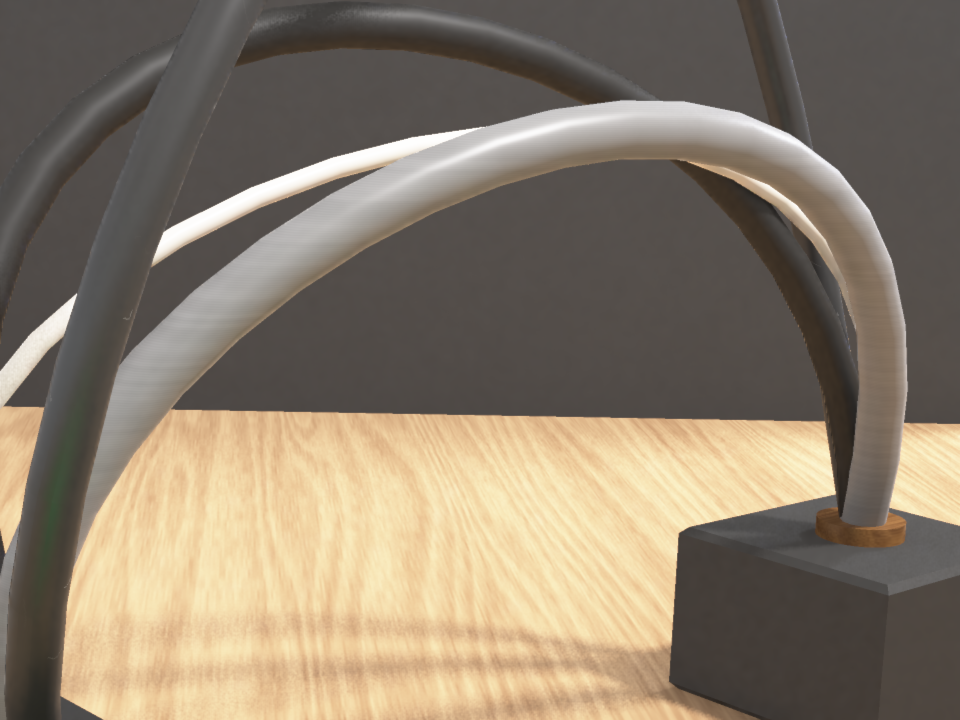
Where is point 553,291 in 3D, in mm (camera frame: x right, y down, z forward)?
(35, -33, 905)

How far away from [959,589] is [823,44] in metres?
0.444

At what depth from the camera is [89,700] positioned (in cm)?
51.7

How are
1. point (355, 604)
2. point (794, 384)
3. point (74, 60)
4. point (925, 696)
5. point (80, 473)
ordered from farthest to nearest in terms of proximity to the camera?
1. point (794, 384)
2. point (74, 60)
3. point (355, 604)
4. point (925, 696)
5. point (80, 473)

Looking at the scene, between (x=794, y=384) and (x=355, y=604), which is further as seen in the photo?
(x=794, y=384)

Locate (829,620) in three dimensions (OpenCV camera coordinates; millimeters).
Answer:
(92, 69, 503)

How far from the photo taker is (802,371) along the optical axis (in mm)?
928

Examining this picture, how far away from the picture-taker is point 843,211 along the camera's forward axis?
1.474 ft

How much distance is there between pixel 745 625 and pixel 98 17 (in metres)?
0.471

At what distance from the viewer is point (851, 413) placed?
20.42 inches

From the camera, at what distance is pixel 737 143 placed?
1.370 feet

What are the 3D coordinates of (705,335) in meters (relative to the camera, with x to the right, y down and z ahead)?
(0.109, -0.012, 0.919)

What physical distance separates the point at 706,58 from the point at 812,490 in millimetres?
223

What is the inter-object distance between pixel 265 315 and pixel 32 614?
74 millimetres

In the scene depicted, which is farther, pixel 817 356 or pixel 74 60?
pixel 74 60

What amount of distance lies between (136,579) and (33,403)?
0.279 meters

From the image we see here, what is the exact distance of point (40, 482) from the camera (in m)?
0.315

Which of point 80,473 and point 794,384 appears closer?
point 80,473

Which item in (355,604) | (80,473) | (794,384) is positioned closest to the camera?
(80,473)

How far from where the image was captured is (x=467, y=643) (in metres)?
0.578

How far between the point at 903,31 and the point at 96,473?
640mm

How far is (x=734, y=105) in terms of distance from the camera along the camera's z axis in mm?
900

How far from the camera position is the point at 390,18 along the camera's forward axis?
42.9cm
